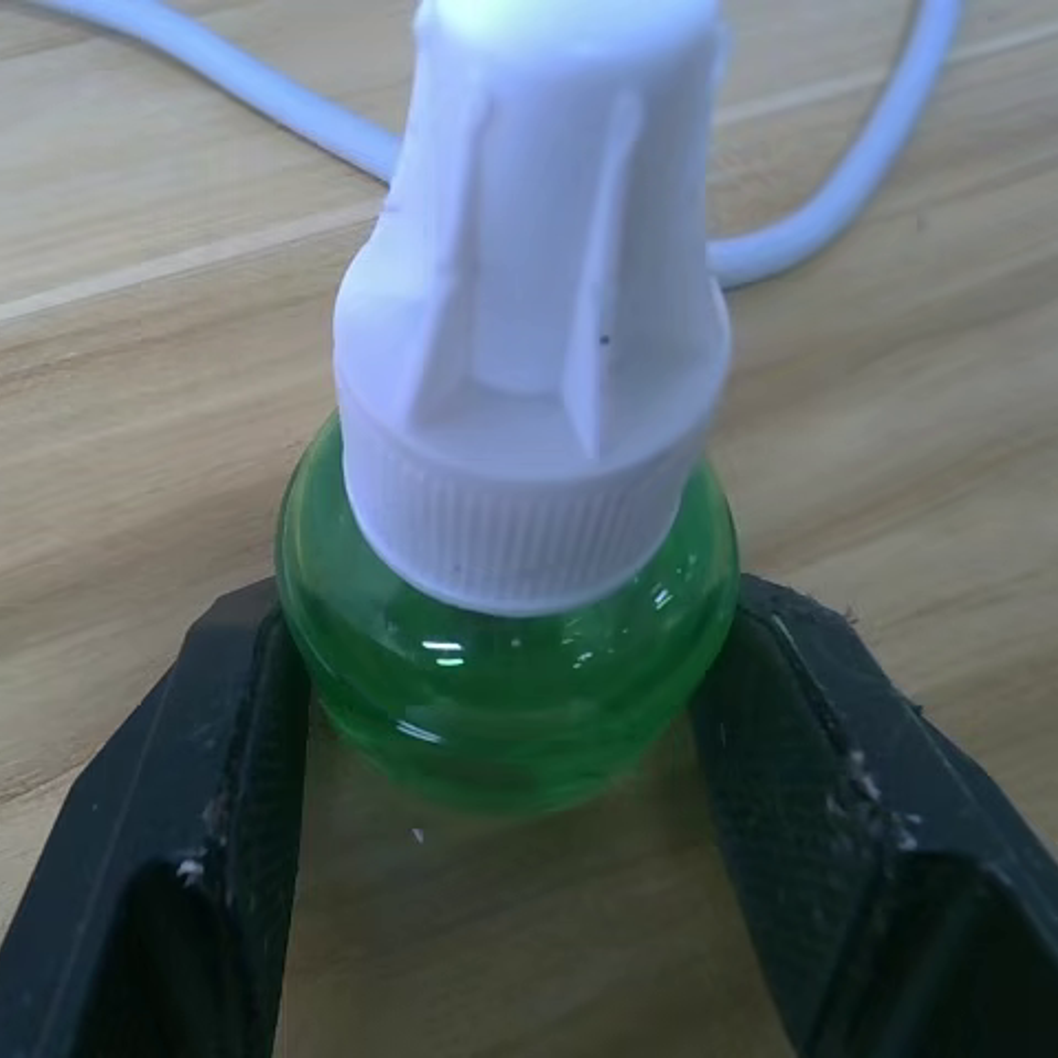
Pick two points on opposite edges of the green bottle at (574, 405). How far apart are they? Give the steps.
True size ≈ 2.5 cm
Opposite edges: (340, 405), (715, 405)
Size in the image = 715 - 340 = 375 px
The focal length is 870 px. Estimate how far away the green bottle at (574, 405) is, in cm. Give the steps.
Distance = focal length · true size / size in the image = 870 · 2.5 / 375 = 5.8 cm
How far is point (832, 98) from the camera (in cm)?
15.0
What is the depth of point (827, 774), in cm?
6.4
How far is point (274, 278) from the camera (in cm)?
12.9
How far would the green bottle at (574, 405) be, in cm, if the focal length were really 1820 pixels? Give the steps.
Distance = focal length · true size / size in the image = 1820 · 2.5 / 375 = 12.1 cm
